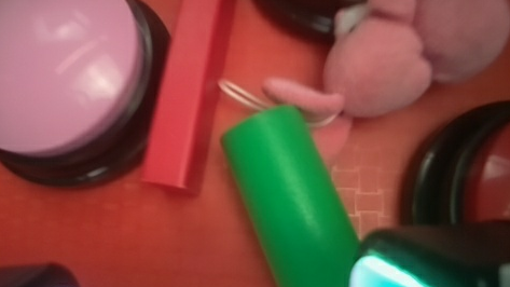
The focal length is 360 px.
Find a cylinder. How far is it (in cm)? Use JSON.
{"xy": [290, 206], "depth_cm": 10.2}
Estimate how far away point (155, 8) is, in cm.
15.2
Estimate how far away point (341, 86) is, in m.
0.11
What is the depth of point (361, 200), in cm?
12.9
